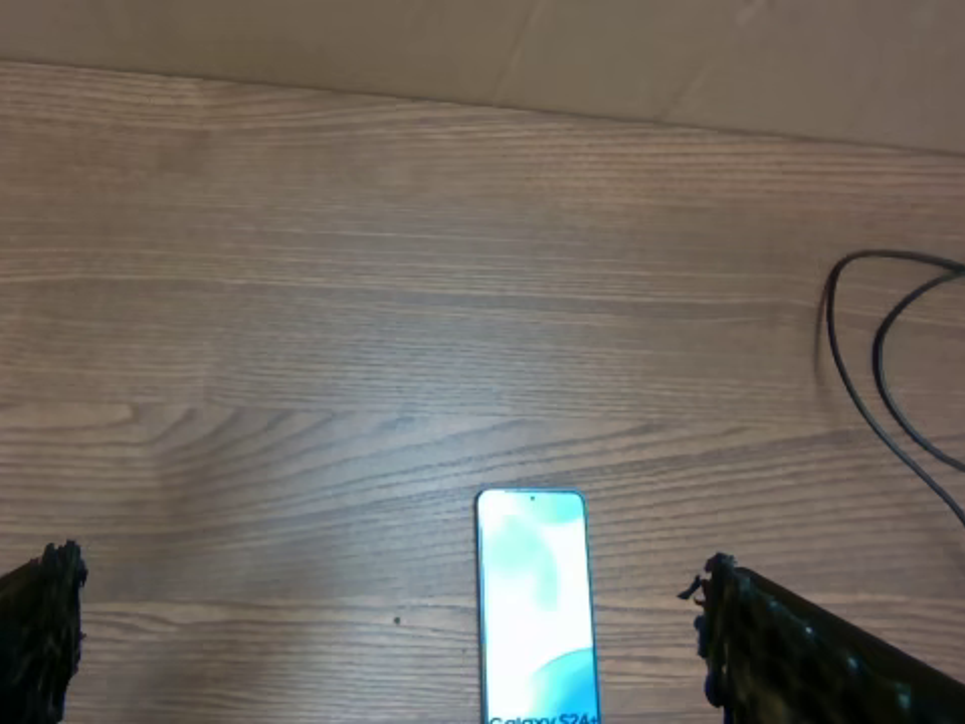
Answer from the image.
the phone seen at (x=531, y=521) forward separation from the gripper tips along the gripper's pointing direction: 28 centimetres
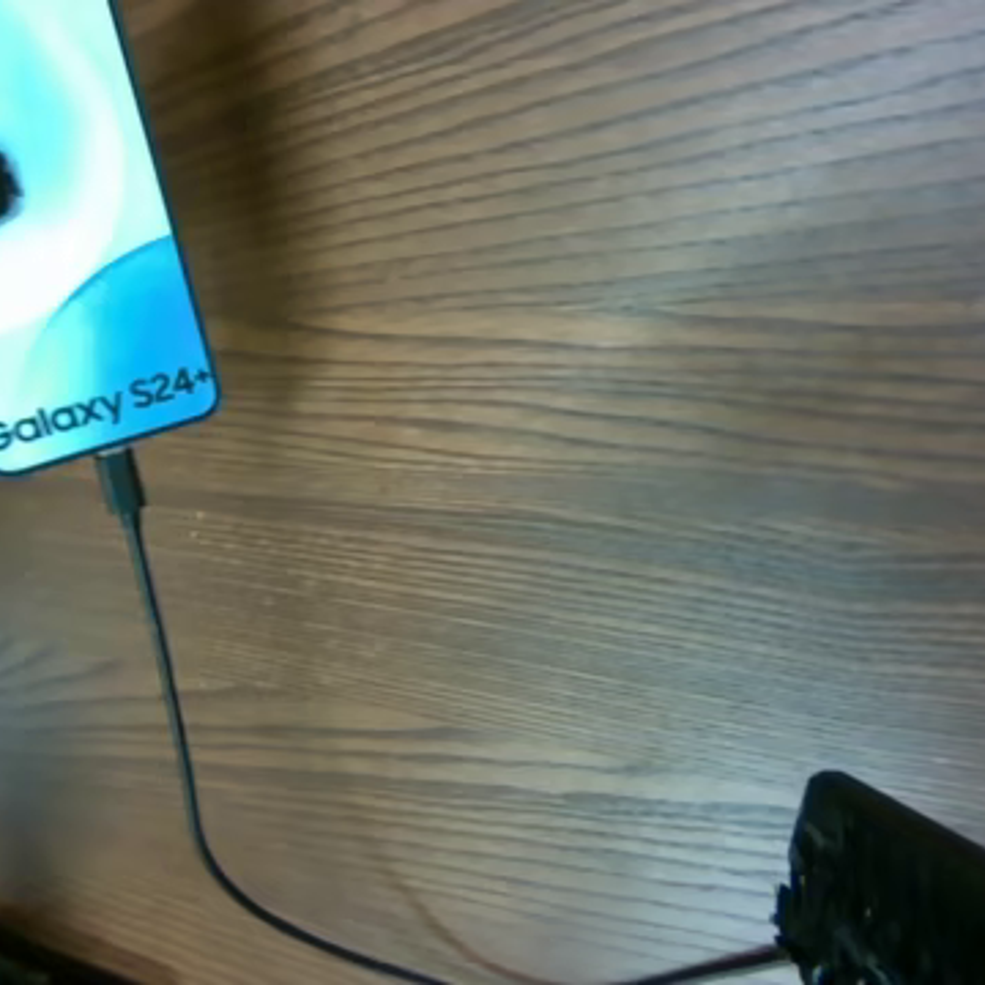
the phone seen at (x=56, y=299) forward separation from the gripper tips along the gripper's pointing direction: 18 centimetres
